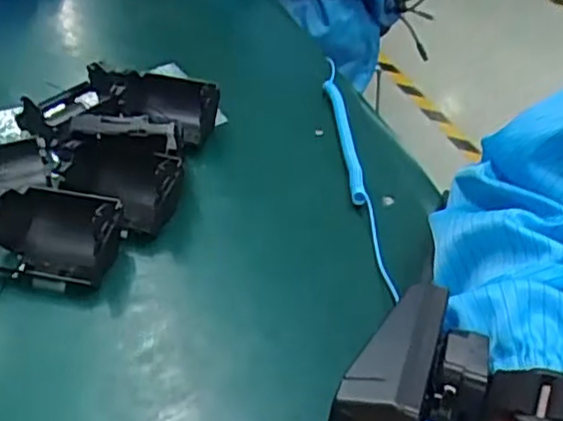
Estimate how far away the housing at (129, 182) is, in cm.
42.2
